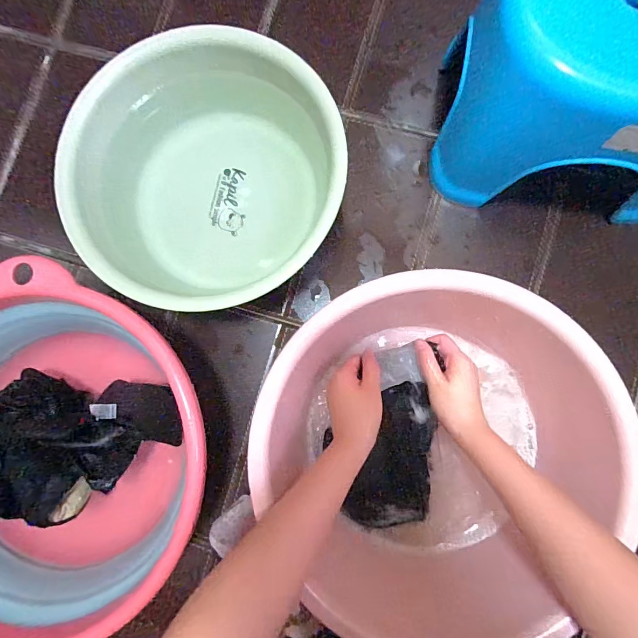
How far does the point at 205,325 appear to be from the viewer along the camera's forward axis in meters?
0.488

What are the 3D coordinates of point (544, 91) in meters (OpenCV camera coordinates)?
(0.236, -0.238, 0.396)

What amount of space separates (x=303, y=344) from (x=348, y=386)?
0.071 m

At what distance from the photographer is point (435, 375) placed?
1.350ft

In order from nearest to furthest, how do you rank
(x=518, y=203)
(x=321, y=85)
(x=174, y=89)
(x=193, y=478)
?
(x=193, y=478)
(x=321, y=85)
(x=174, y=89)
(x=518, y=203)

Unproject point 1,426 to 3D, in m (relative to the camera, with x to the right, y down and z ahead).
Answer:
(-0.345, 0.117, 0.410)

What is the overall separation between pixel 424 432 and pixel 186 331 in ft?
1.046

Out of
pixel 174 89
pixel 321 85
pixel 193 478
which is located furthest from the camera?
pixel 174 89

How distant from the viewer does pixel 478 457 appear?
0.373 m

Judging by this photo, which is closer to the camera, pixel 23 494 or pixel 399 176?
pixel 23 494

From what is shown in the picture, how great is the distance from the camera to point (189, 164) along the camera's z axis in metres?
0.485

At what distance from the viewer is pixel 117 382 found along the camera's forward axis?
427 millimetres

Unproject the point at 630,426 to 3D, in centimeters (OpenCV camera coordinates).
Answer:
(27.6, 9.5, 33.5)

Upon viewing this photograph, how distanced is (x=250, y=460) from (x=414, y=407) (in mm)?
202

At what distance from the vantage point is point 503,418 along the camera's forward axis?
456mm

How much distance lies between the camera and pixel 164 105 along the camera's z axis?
1.474 feet

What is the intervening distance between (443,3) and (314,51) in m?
0.193

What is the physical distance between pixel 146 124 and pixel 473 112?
1.260 feet

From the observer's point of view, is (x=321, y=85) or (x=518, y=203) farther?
(x=518, y=203)

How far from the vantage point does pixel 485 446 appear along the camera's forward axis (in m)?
0.373

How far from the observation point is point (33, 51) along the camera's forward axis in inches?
22.59

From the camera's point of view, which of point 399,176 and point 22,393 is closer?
point 22,393

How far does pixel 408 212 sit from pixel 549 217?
0.181m
